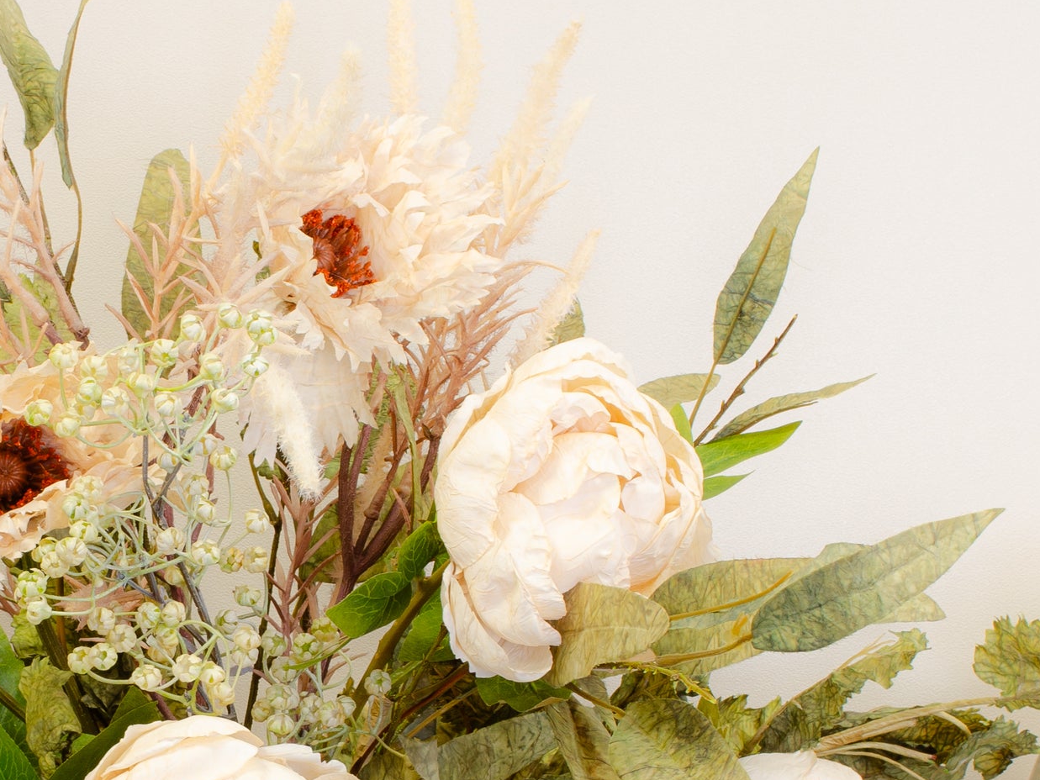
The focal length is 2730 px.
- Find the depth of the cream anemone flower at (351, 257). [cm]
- Around 99.2 cm
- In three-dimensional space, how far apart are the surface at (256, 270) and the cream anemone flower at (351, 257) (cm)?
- Around 3.6 cm
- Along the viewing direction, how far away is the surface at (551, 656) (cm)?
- Around 95.8 cm
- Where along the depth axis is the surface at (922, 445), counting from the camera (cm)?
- Around 126.6 cm
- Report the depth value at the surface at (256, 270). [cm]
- Around 100.4 cm
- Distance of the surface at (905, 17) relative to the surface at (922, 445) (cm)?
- Around 19.9 cm
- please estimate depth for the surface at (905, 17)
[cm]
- Around 126.5 cm
